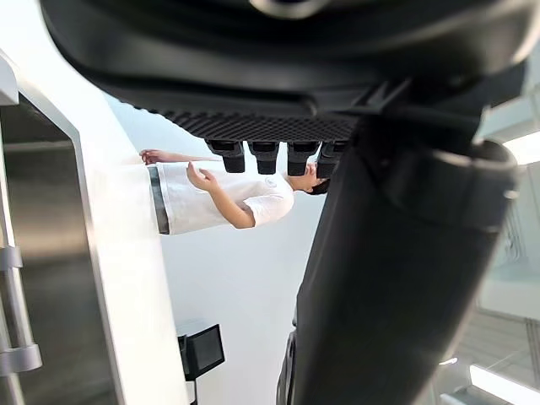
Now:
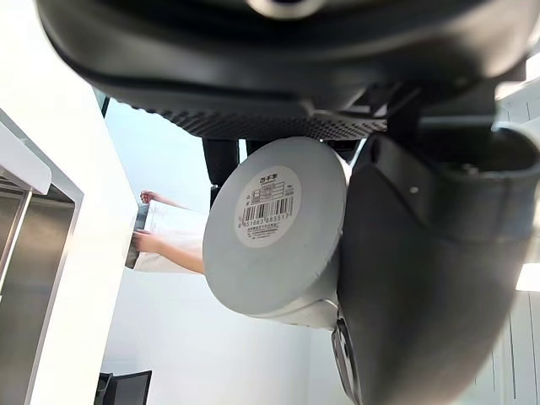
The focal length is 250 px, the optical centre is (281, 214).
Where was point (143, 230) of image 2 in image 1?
[163, 194]
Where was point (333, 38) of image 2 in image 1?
on the gripper
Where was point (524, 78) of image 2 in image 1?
moved
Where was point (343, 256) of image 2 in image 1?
moved
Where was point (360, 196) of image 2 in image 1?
moved
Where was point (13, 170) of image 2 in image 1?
out of view
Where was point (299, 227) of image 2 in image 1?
out of view
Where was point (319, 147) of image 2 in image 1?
moved
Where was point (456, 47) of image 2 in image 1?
on the gripper
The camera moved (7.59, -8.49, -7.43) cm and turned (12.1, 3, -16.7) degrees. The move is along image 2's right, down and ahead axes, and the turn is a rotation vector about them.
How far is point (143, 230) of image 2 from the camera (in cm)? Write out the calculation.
Same point in image 1: (163, 194)
Lens distortion: small
Corrected for the turn = (163, 194) rotated by (-12.1, -3, 16.7) degrees = (151, 211)
Parallax in y = 211 - 230 = -19 px
Pixels from centre = 211 - 214 = -3 px
Depth = (focal length * move down - pixels from centre * move ahead) / parallax = (250 * (-8.49) - (-3) * (-7.43)) / (-19) = (-2122.5 - 22.29) / (-19) = -2144.79 / (-19) = 112.9 cm
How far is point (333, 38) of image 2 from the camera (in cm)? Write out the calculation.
Same point in image 1: it moves with the camera, so can't triangulate
Depth: about 4.1 cm
